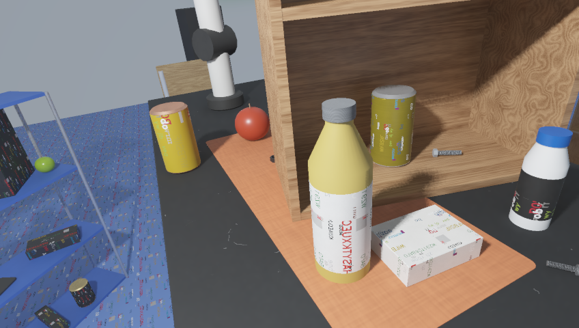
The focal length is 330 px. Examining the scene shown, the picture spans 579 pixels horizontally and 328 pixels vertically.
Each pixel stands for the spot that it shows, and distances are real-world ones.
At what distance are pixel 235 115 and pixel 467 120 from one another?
561 mm

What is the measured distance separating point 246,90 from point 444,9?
0.708 meters

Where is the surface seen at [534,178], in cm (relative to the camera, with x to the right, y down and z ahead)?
(27.9, 1.7, 37.3)

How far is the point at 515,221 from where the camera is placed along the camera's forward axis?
0.410 m

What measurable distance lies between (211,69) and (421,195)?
676 mm

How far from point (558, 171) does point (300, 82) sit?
1.210ft

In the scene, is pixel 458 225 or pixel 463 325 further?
pixel 458 225

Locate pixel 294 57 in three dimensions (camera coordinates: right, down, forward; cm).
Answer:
(0.8, -17.3, 53.5)

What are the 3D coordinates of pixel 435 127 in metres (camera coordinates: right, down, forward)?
(0.286, -0.071, 0.640)

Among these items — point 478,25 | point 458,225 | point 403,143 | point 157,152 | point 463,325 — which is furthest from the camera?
point 157,152

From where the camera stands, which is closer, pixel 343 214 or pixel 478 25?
pixel 343 214

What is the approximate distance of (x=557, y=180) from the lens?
0.364 metres

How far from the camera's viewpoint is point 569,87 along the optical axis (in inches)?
17.30

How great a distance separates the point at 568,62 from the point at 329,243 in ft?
1.335

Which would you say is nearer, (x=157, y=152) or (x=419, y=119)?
(x=419, y=119)

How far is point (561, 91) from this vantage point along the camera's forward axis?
0.451 metres

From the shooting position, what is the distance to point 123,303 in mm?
1484

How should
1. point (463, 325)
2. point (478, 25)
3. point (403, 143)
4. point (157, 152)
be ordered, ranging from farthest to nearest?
point (157, 152) → point (478, 25) → point (403, 143) → point (463, 325)

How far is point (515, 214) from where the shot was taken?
0.407m

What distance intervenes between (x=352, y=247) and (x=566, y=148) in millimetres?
260

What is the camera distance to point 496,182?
48.7 cm

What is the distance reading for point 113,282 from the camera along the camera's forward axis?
5.213ft

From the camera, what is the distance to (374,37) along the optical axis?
21.37 inches
